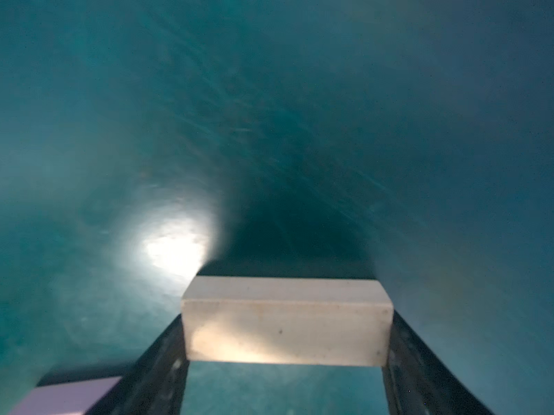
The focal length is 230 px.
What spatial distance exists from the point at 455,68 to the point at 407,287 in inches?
2.94

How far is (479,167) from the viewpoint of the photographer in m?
0.08

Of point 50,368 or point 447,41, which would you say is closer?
point 447,41

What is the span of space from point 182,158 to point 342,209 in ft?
0.20

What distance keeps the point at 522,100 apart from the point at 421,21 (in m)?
0.04

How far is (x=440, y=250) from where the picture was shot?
0.294 feet

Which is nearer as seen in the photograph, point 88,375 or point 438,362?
point 438,362

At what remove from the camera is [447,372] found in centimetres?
6.7

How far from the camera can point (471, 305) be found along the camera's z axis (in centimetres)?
9.6

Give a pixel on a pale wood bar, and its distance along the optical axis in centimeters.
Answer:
(286, 323), 8.4 centimeters

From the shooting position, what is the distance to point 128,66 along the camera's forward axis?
0.07m

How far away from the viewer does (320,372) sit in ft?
0.35

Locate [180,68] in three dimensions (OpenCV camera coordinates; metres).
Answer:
(-0.032, -0.042, 0.073)

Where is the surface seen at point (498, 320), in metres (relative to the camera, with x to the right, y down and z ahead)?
(0.090, 0.043, 0.098)

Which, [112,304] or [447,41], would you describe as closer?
[447,41]

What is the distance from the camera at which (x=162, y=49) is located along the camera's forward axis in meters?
0.07

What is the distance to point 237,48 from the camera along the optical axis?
0.07m

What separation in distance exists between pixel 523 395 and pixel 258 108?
16.1 cm
